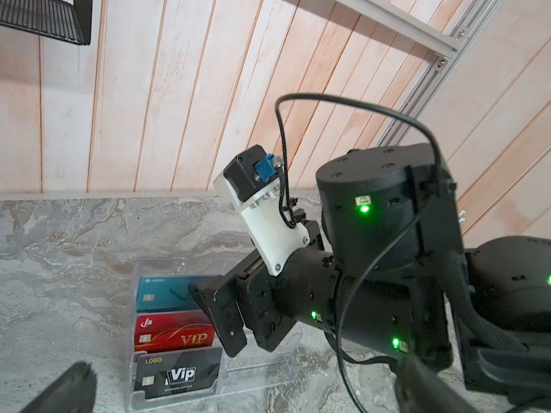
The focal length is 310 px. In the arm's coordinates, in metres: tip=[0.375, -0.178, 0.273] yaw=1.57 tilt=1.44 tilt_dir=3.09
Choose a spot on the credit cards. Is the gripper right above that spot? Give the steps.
Credit cards: pixel (177, 333)
Where the gripper would land: below the picture
Gap right in the picture ≈ 0.001 m
Gap up in the picture ≈ 0.139 m
Picture right, in the arm's axes = (cos(yaw), sin(yaw)) = (cos(1.57), sin(1.57)) = (0.001, 1.000)
Picture up, in the arm's axes = (-sin(yaw), cos(yaw)) = (-1.000, 0.001)
Move = gap right × picture right + gap up × picture up = 0.001 × (0.001, 1.000) + 0.139 × (-1.000, 0.001) = (-0.139, 0.001) m
New position = tip + move = (0.375, -0.178) + (-0.139, 0.001) = (0.236, -0.177) m
Length of the move = √((-0.139)² + 0.001²) = 0.139 m
Lined up (within 0.02 m)? 0.139 ≥ 0.02, so no
